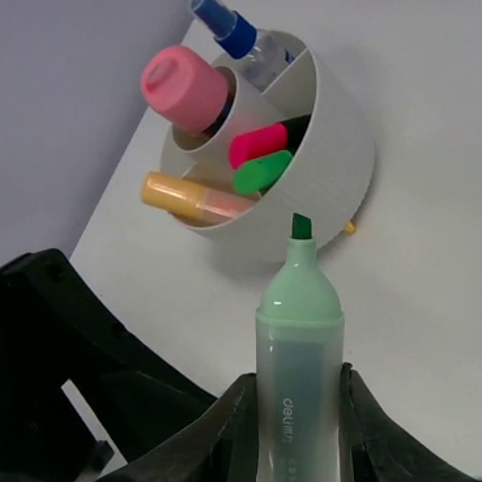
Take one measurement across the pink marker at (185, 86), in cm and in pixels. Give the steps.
Actual size ≈ 3.9 cm
Edge pixels: (164, 116), (204, 62)
Apparent size = √((204 - 164)² + (116 - 62)²) = 67 px
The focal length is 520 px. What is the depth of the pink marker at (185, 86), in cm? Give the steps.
Distance from the camera = focal length × actual size / apparent size = 520 × 3.9 / 67 = 30.3 cm
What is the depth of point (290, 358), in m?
0.134
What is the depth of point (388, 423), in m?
0.102
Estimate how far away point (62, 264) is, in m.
0.196
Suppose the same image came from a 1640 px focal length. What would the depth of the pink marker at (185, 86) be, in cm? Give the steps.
Distance from the camera = focal length × actual size / apparent size = 1640 × 3.9 / 67 = 95.5 cm
